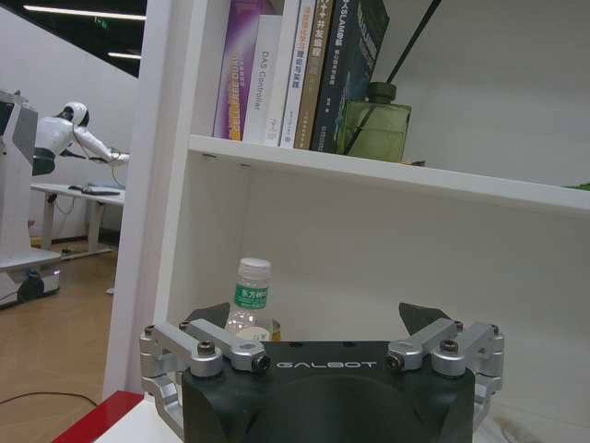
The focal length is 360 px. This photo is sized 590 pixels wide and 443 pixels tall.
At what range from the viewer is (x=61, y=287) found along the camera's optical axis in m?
2.76

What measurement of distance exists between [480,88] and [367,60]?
0.19 m

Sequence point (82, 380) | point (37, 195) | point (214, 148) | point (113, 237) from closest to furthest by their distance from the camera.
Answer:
point (214, 148), point (82, 380), point (37, 195), point (113, 237)

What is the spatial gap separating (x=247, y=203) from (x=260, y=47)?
0.924ft

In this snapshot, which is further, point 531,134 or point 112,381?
point 112,381

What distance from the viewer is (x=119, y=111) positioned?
175.58 inches

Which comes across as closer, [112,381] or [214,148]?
[214,148]

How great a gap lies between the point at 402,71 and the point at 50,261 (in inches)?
108.38

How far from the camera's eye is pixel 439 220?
1.988 feet

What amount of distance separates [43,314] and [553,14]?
9.169 ft

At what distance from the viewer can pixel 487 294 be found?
0.60 meters

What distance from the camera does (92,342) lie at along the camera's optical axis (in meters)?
2.06

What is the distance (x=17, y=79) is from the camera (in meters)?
3.30

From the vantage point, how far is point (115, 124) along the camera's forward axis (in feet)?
14.52

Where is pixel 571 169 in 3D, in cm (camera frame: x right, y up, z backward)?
(42.7, 8.9, -55.9)

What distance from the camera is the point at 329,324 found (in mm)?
657

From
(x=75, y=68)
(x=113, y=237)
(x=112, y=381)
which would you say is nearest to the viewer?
(x=112, y=381)

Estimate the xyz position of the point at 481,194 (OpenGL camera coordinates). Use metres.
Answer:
(0.195, 0.034, -0.379)

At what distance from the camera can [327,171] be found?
42.4cm

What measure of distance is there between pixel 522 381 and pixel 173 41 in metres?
0.87

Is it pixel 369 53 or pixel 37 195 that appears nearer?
pixel 369 53

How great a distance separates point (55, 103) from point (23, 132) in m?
1.78

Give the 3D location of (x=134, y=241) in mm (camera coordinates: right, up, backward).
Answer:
(-326, -30, -730)
